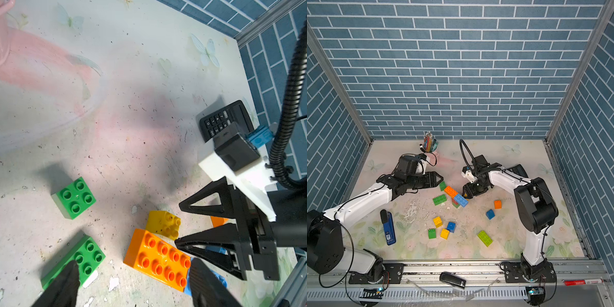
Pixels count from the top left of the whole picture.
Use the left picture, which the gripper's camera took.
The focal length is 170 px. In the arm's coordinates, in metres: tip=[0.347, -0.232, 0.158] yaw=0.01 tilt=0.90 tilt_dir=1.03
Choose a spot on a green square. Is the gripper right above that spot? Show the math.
Green square: at (74, 197)
Where the gripper would land: (69, 234)
Offset right in the image ≈ -0.007 m, ignoring height (the point only appears right of the landing spot because of the viewpoint)
Offset up in the image ≈ 0.039 m
Image right, in the arm's axes = (cos(yaw), sin(yaw)) = (cos(0.01), sin(0.01)) = (1.000, 0.010)
Image up, in the arm's axes = (-sin(yaw), cos(yaw)) = (-0.010, 1.000)
Move = offset right * image right + offset up * image up = -0.007 * (1.000, 0.010) + 0.039 * (-0.010, 1.000) = (-0.007, 0.039) m
Goal = tip + move = (0.347, -0.232) + (-0.007, 0.039) = (0.340, -0.193) m
Length of the move = sqrt((-0.007)^2 + 0.039^2) = 0.040 m
Lined up (within 0.02 m)? 0.040 >= 0.02, so no
